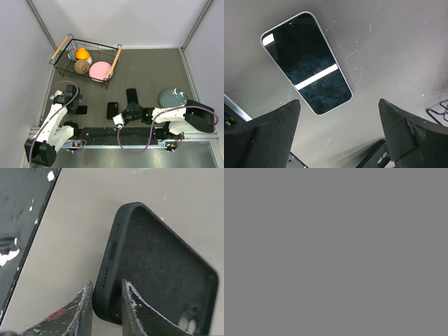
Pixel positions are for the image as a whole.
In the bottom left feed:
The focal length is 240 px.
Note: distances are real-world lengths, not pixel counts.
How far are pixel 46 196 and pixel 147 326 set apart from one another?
0.14 m

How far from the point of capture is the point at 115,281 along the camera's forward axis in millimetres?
155

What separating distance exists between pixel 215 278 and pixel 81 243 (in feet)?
0.46

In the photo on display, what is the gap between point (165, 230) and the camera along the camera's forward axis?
0.651 feet

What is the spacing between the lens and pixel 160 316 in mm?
94

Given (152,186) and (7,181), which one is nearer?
(7,181)

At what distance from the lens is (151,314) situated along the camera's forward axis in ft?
0.31

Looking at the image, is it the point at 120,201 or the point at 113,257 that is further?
the point at 120,201

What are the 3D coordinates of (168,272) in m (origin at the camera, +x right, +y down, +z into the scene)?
(0.047, 0.017, 0.200)

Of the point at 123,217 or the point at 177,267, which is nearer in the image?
the point at 123,217

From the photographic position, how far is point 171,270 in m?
0.20

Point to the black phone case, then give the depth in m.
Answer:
[163, 271], 0.196 m

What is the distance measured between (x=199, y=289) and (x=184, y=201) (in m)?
0.09

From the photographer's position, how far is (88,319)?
12.6 centimetres

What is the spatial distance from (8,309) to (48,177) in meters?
0.10

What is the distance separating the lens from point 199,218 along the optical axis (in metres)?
0.25

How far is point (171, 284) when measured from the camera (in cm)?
20.3

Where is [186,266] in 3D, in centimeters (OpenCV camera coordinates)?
(6.7, 1.3, 21.5)
